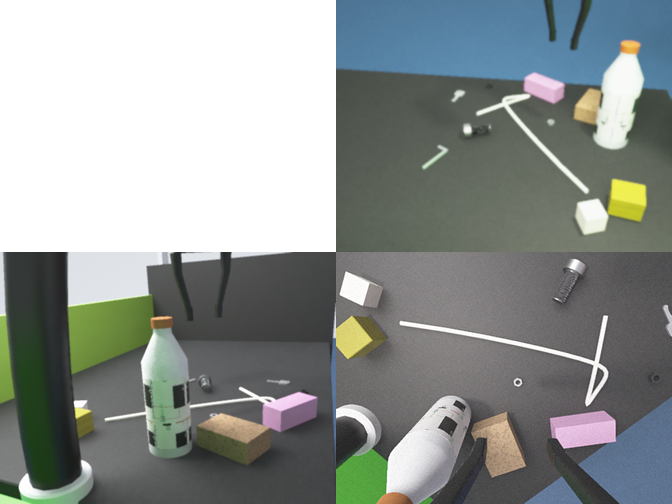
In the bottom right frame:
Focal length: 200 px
What is the direct line distance between the box @ 500,444 and pixel 540,401 in inches? Return JSON.
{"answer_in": 3.9}
What's the depth of the block @ 583,429 in this frame in inches? Return JSON.
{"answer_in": 12.6}
Does the cube @ 361,290 fall at a range of less than 20 inches from the camera? Return JSON.
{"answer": true}
Tell me the distance between the camera and the nut @ 519,383. Use inches. Return JSON.
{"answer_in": 13.2}
Estimate depth: pixel 435,375. Use inches. Return JSON.
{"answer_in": 13.2}
Which is the more distant of the bottle @ 427,453 and the bolt @ 571,276? Return JSON.
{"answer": "bolt"}
camera to pixel 448,270 distance pls
Use inches. Return JSON.
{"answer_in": 11.7}
Let me know the depth of the box @ 500,444. Use inches. Return JSON.
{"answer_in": 12.9}
